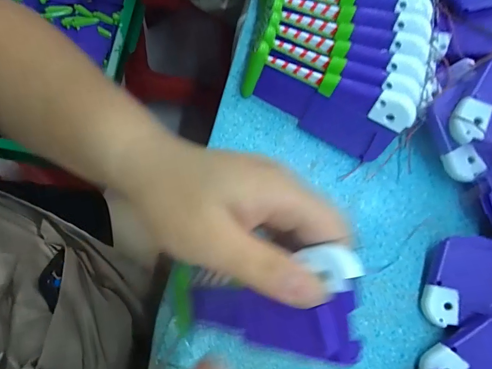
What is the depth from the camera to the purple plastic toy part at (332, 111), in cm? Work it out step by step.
Edges: (246, 63), (394, 138)
Real size across the line of sight: about 12.4 cm
Size in pixels = sqrt((394 - 246)^2 + (138 - 63)^2) = 166 px
Focal length: about 340 px
Depth = focal length * real size / size in pixels = 340 * 12.4 / 166 = 25.4 cm
